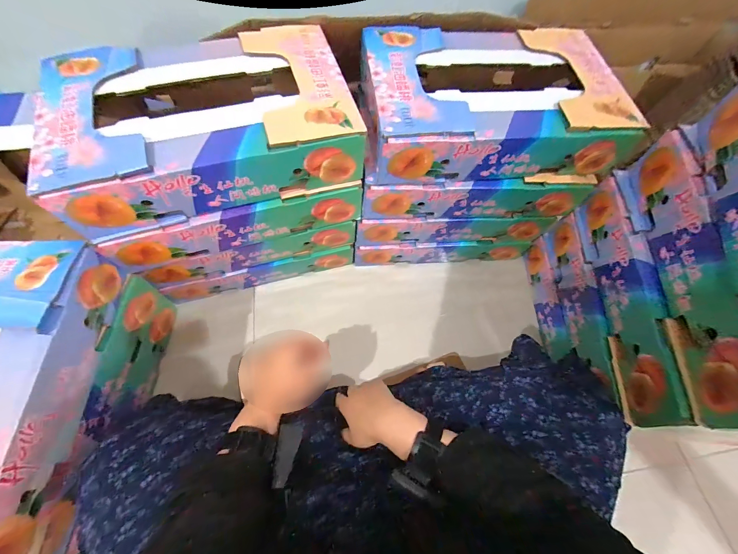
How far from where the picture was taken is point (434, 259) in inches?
29.74

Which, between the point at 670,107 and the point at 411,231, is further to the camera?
the point at 670,107

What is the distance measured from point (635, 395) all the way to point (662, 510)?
30.9 cm

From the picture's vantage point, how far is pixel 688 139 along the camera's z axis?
1.431 feet

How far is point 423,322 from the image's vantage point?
70.4cm

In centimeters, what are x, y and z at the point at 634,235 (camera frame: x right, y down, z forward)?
(41.5, -6.5, 49.4)

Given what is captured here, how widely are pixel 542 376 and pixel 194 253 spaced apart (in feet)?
1.851

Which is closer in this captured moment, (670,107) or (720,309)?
(720,309)

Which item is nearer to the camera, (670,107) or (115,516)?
(115,516)

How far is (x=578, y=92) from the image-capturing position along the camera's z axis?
19.15 inches

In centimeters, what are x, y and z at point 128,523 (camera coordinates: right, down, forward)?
(-26.1, 26.7, 34.4)

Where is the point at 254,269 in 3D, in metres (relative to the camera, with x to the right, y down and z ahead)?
(-0.237, -0.015, 0.656)

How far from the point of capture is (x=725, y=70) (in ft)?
2.075

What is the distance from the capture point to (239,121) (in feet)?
1.354

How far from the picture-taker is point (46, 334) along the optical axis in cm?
37.6

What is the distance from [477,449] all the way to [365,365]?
1.009 feet

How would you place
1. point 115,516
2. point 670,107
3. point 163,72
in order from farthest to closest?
point 670,107
point 163,72
point 115,516

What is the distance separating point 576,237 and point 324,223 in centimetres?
48.6

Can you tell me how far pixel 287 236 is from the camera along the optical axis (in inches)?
22.69

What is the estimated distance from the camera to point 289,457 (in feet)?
1.272

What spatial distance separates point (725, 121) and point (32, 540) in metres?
0.943

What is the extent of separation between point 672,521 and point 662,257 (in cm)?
48.4

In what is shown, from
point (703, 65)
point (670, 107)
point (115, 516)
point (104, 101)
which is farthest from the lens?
point (670, 107)
